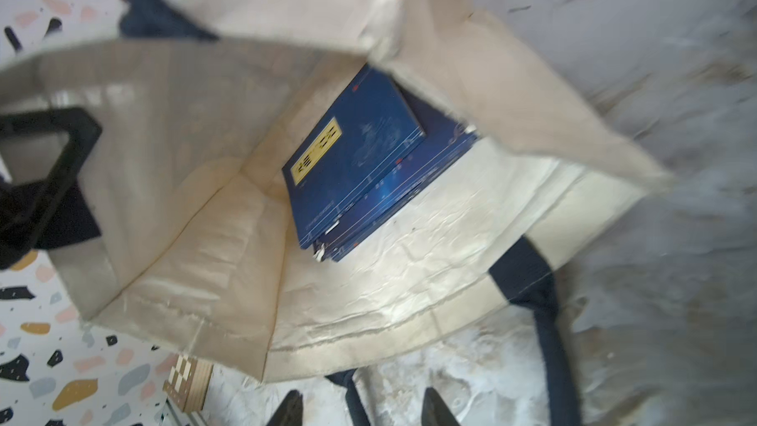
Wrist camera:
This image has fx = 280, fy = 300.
The canvas bag near (197, 274) is, relative to the gripper in this image, on the left.
In image coordinates, the gripper lies on the following side of the yellow label: right.
the on-screen vertical direction for getting the canvas bag near (197, 274) to the yellow label is up
